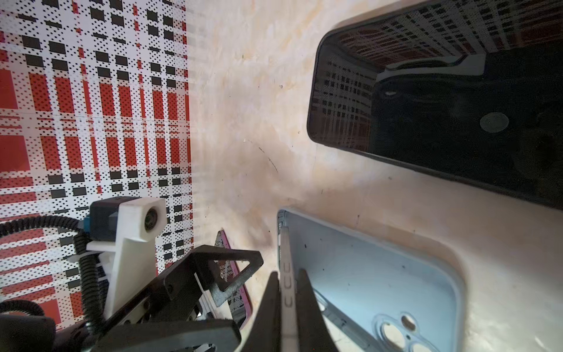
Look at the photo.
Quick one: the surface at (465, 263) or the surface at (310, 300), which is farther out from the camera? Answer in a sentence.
In terms of distance to the camera, between the surface at (310, 300) and the surface at (465, 263) the larger belongs to the surface at (465, 263).

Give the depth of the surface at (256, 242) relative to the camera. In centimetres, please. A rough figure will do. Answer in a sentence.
Looking through the camera, the surface at (256, 242) is about 27 centimetres away.

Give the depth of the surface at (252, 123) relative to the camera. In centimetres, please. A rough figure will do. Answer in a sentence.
The distance from the camera to the surface at (252, 123) comes out to 25 centimetres.

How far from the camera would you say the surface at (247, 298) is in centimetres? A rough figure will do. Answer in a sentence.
From the lens, the surface at (247, 298) is about 30 centimetres away.

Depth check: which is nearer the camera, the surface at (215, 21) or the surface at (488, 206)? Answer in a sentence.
Looking at the surface at (215, 21) and the surface at (488, 206), what sits nearer the lens is the surface at (488, 206).

